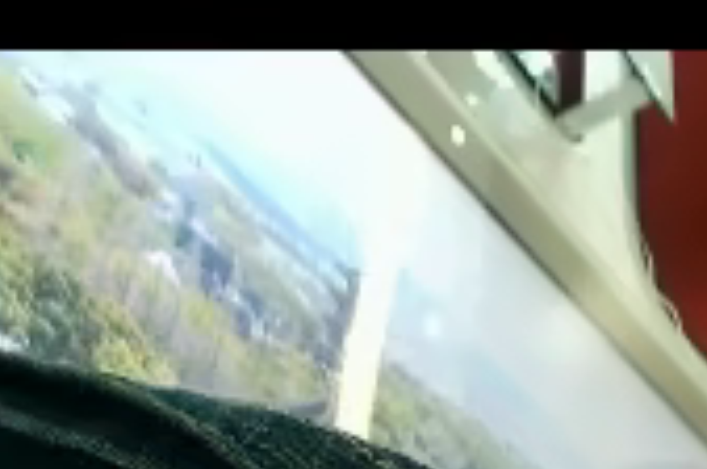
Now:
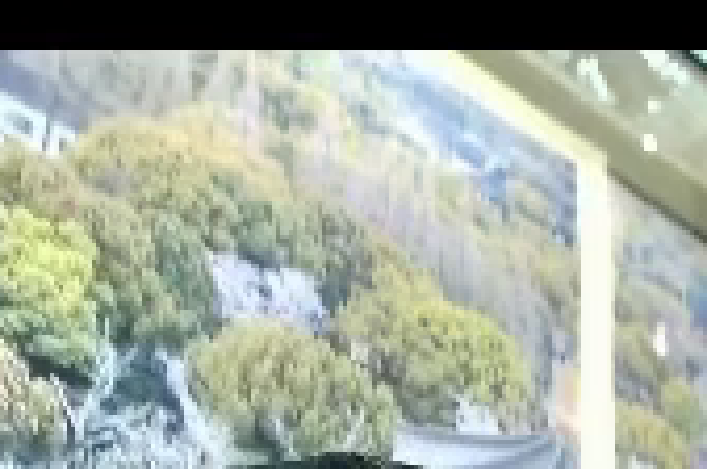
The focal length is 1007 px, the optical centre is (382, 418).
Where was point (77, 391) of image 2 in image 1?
out of view
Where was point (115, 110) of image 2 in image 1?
out of view
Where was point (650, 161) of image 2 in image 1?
[458, 142]
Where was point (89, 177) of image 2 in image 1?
out of view
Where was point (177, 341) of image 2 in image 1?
out of view
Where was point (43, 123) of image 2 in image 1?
out of view
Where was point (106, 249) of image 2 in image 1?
out of view
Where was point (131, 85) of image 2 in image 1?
out of view
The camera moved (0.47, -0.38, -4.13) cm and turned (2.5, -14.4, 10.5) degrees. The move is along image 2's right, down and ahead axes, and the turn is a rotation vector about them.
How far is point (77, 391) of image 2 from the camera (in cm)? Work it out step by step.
In image 1: out of view, so can't triangulate
Estimated depth ≈ 49.2 cm
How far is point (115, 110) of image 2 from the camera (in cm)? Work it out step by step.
In image 1: out of view, so can't triangulate
Estimated depth ≈ 60.2 cm
